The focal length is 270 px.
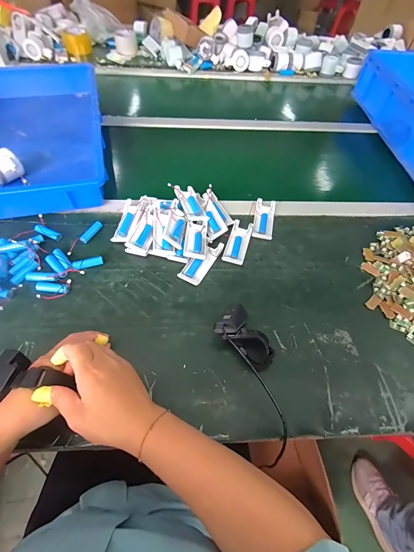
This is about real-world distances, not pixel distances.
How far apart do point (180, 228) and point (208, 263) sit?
8.0 centimetres

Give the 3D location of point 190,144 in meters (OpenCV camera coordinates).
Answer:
(-0.080, -0.657, 1.349)

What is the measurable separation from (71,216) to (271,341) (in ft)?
1.453

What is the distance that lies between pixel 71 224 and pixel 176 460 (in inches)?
17.66

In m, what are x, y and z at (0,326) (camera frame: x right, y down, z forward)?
(-0.311, 0.076, 0.406)

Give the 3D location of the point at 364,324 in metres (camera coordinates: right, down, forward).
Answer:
(0.259, 0.079, 0.444)

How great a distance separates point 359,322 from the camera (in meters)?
0.446

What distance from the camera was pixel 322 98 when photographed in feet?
3.344

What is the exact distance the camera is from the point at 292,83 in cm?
98.9

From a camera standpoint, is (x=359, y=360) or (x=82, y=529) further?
(x=359, y=360)

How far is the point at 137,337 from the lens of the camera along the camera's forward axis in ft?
1.346

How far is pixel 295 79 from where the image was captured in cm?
97.2

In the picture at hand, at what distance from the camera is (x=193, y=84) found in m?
1.017

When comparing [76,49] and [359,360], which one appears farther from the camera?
[76,49]

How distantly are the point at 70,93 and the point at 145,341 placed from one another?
78.1 cm

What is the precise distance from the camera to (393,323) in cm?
44.4

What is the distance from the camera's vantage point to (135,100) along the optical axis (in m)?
1.023

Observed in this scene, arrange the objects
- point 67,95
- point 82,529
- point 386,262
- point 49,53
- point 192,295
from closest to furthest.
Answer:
1. point 82,529
2. point 192,295
3. point 386,262
4. point 67,95
5. point 49,53

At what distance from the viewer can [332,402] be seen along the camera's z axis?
372 mm

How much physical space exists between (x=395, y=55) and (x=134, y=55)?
34.15 inches

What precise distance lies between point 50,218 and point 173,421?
0.444 meters

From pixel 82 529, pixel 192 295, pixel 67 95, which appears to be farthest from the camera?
pixel 67 95

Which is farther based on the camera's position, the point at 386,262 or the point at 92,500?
the point at 386,262
